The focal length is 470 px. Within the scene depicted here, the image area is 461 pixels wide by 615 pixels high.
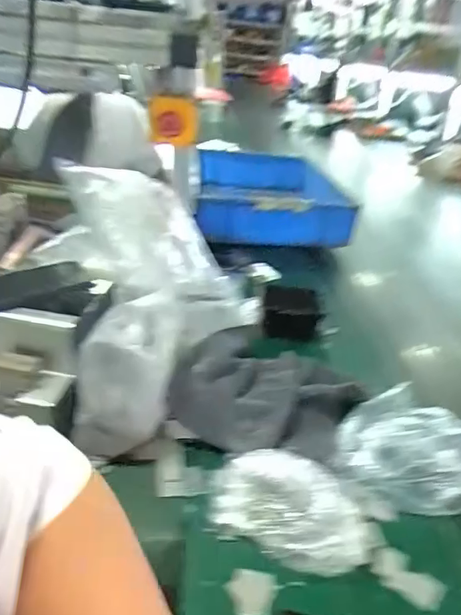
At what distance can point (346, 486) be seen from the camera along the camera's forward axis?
540 millimetres

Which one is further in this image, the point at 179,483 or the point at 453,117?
the point at 453,117

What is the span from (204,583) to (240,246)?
850mm

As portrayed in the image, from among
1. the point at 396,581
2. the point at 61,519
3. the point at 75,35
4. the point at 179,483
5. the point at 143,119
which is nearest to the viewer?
the point at 61,519

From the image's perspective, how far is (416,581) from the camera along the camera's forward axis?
18.05 inches

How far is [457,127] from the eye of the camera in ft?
8.303

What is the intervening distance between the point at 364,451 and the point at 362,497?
5.1 centimetres

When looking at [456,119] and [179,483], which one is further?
[456,119]

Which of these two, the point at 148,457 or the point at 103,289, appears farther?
the point at 103,289

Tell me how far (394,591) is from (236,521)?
16.1 centimetres

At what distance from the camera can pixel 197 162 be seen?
5.534 ft

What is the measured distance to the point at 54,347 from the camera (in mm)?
565

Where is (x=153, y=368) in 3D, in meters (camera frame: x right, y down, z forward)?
(-0.092, 0.073, 0.569)

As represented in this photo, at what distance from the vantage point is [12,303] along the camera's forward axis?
0.547 metres

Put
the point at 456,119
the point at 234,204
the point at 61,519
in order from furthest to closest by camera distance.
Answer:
the point at 456,119 > the point at 234,204 > the point at 61,519

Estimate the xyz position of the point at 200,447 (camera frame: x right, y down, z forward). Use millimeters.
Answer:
(-37, 170, 579)

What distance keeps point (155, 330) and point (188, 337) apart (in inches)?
4.51

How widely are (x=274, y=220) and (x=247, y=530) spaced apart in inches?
32.48

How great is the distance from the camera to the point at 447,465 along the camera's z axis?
0.570 meters

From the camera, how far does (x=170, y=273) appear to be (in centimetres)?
65.8

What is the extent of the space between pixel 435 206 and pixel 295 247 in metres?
1.056

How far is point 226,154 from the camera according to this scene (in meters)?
1.617

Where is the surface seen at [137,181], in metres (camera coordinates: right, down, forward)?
(-0.148, -0.201, 0.756)
